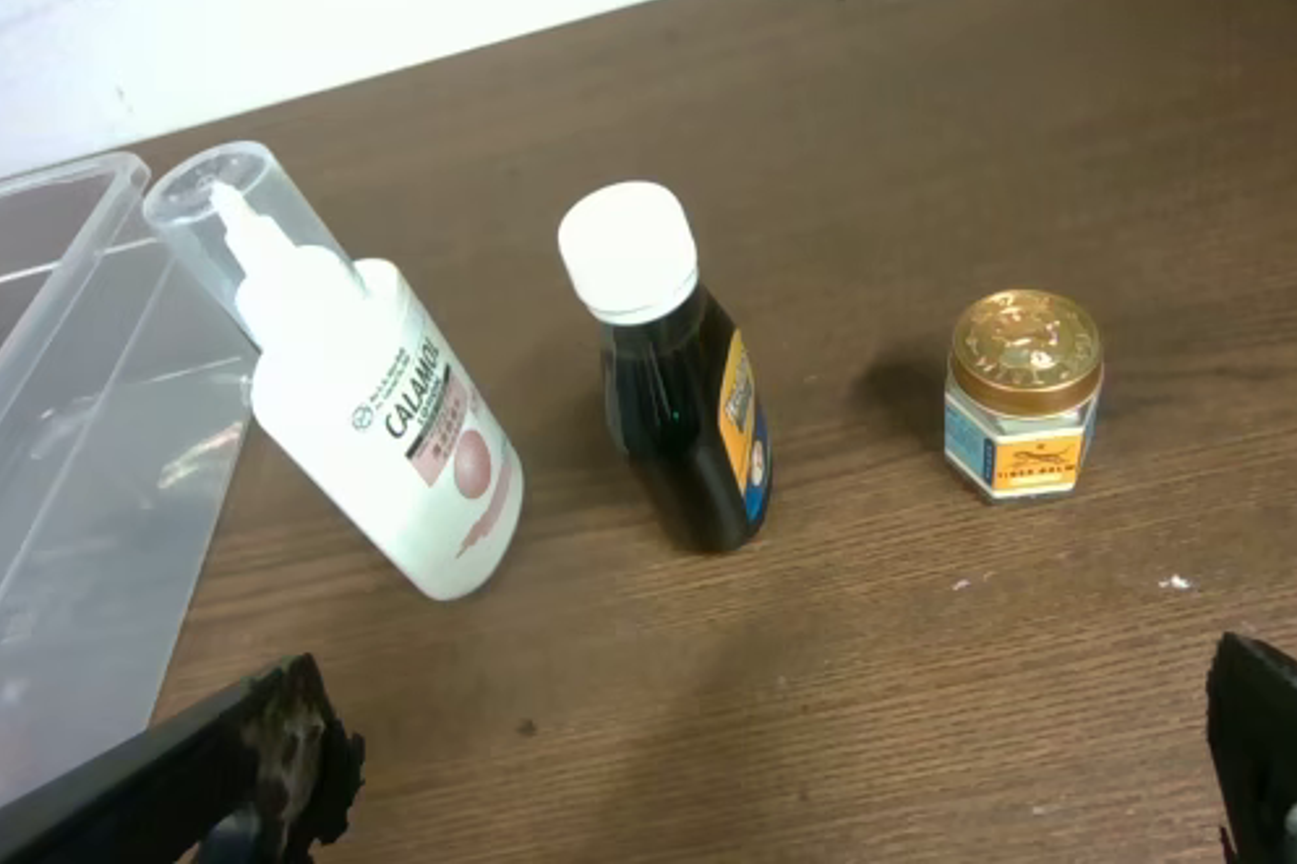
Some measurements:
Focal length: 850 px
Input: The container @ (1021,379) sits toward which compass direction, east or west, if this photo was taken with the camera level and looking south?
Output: west
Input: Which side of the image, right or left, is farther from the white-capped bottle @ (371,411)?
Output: right
